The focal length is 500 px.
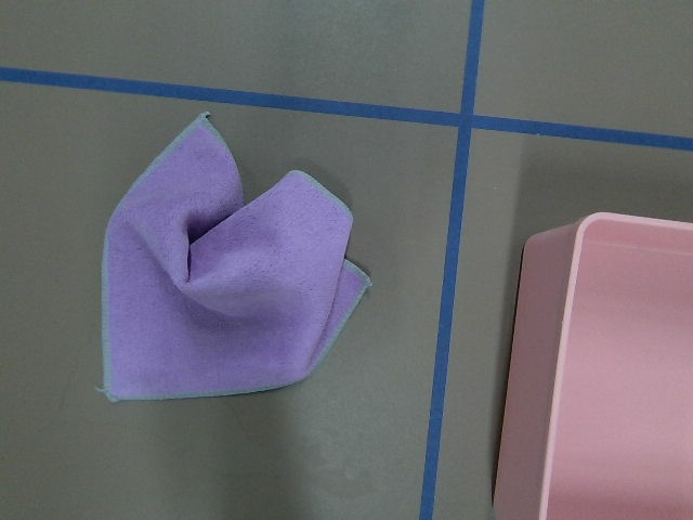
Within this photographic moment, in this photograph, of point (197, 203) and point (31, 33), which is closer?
point (197, 203)

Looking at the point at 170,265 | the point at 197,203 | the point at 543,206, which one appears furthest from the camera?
the point at 543,206

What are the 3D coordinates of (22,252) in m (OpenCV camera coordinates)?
(-0.244, -0.004, 0.375)

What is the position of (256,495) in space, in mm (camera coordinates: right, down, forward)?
(-71, 182, 385)

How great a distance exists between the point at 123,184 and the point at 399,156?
0.684ft

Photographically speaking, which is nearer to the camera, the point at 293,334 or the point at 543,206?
the point at 293,334

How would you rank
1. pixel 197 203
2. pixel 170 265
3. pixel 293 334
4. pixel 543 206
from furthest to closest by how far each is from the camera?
pixel 543 206
pixel 293 334
pixel 197 203
pixel 170 265

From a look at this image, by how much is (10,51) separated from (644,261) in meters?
0.505

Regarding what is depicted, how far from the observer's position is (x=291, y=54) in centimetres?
37.7

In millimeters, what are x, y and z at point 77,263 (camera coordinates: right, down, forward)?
(-204, 4, 377)

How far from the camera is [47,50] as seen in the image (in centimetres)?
37.1

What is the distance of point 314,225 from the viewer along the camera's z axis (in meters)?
0.346

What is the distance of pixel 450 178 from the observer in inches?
15.06

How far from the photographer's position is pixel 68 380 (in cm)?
37.8

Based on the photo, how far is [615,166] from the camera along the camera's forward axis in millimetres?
386

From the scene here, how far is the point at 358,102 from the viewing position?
0.379 m

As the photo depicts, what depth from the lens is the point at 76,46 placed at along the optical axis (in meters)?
0.372

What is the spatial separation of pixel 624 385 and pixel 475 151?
21.5 centimetres

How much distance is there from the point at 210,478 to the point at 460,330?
0.731ft

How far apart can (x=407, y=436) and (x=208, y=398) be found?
0.156m

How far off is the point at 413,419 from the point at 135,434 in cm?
21.2

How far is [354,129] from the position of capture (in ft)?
1.246
